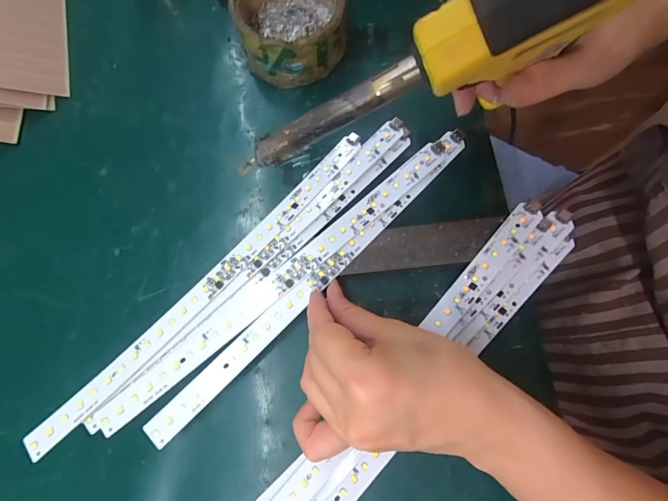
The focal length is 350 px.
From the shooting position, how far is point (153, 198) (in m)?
0.274

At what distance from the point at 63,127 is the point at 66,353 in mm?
187

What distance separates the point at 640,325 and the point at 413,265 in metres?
0.185

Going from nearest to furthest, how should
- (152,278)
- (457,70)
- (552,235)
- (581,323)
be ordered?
1. (457,70)
2. (552,235)
3. (152,278)
4. (581,323)

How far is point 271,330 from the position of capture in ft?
0.754

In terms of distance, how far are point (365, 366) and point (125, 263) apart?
204 millimetres

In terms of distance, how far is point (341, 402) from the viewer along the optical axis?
169mm

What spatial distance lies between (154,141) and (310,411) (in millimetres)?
243

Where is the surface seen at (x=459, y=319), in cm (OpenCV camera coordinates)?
(8.3, 4.6, 22.8)

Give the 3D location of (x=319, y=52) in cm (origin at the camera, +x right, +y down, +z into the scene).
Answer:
(-1.1, -15.4, 26.9)

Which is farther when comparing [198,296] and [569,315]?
[569,315]

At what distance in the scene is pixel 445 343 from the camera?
188 mm

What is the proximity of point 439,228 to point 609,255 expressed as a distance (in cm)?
16.1

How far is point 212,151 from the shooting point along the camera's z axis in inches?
11.19

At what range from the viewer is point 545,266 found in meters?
0.233

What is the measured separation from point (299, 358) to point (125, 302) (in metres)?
0.134

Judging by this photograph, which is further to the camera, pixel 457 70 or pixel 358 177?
pixel 358 177

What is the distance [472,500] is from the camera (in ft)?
0.692

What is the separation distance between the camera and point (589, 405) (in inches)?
11.62

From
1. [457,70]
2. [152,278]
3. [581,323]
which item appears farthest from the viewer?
[581,323]

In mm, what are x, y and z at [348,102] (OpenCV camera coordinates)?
(7, -68, 159)

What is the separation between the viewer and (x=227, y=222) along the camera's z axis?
0.267 meters

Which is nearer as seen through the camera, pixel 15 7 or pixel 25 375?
pixel 25 375
